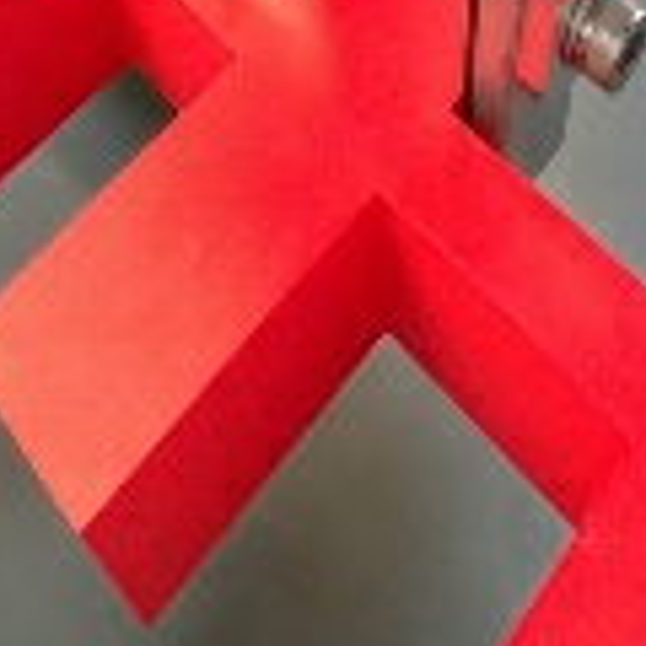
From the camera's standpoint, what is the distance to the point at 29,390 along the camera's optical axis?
118 mm

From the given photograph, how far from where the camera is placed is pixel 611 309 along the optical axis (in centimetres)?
11.5

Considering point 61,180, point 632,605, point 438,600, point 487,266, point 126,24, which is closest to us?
point 632,605

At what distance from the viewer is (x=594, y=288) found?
4.57 inches

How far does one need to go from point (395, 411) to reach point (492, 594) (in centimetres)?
4.4

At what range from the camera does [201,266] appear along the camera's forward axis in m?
0.123

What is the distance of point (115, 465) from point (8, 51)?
8.0cm

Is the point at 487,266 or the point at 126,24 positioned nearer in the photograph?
the point at 487,266

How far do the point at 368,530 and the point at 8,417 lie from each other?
0.113 m

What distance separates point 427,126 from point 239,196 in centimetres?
3.0

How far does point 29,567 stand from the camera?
8.35 inches

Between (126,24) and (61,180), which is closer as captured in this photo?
(126,24)

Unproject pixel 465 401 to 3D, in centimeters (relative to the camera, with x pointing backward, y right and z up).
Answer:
(-13.9, 2.4, -1.0)

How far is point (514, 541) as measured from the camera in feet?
0.682

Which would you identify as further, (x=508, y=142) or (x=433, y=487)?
(x=433, y=487)

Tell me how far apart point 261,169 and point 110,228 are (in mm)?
23

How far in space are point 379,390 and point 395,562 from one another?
3.7 cm

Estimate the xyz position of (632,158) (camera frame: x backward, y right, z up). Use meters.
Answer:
(-0.258, 0.098, 0.039)

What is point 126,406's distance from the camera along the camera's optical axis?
11.6 centimetres

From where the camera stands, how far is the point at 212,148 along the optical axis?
0.132 m

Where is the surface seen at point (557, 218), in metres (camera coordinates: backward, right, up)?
(-0.122, 0.035, 0.012)

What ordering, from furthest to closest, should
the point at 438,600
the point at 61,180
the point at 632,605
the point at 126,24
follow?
the point at 61,180, the point at 438,600, the point at 126,24, the point at 632,605

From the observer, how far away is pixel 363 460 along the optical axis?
0.220 metres
